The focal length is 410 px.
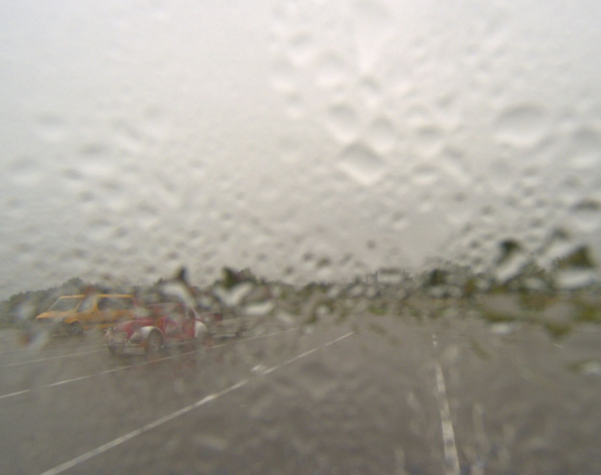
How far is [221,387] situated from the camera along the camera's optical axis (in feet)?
25.0

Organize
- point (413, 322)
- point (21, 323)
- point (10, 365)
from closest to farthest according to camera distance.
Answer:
point (10, 365) < point (413, 322) < point (21, 323)

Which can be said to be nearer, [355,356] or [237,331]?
[355,356]

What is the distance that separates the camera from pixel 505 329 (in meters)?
16.8

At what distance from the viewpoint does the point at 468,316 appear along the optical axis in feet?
74.4

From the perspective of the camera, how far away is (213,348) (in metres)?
13.7

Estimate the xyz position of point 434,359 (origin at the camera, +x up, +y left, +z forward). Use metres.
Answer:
(-3.21, -3.60, 10.19)

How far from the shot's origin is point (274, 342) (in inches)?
604

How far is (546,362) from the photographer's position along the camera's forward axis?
29.6 ft

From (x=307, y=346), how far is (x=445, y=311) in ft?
52.3

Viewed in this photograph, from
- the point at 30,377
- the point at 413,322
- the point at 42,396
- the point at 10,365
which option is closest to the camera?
the point at 42,396

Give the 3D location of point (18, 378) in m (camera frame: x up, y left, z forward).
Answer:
(-3.18, 6.25, 9.33)

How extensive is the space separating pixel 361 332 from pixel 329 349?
5701mm

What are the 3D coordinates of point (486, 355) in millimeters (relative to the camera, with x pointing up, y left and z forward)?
(-3230, -5221, 10562)

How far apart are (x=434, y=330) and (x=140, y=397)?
14143 mm

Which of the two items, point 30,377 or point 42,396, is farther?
point 30,377

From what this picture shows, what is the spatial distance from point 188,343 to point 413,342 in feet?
25.0

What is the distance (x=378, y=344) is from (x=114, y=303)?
2011cm

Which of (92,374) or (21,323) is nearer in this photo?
(92,374)

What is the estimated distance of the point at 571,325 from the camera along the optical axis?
54.3 ft

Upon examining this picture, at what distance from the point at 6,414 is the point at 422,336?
43.7 ft

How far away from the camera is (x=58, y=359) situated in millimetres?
12409

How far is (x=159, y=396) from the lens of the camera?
7119 mm
